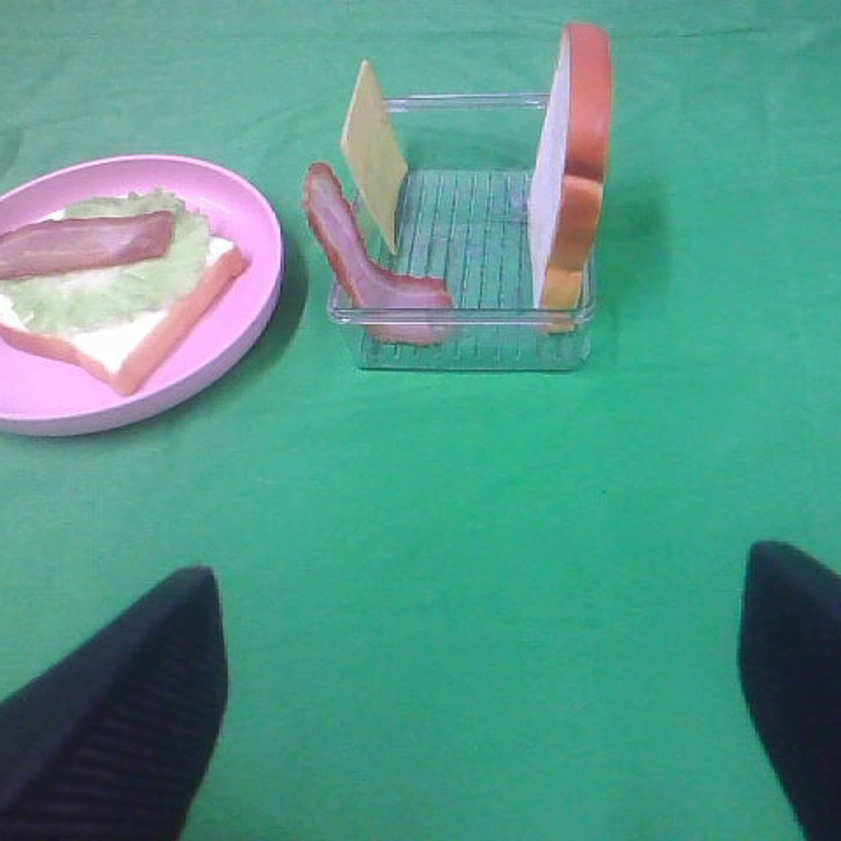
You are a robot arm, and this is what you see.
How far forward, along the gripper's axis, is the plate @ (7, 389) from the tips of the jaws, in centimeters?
34.4

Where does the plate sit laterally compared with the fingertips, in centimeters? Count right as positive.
-23.8

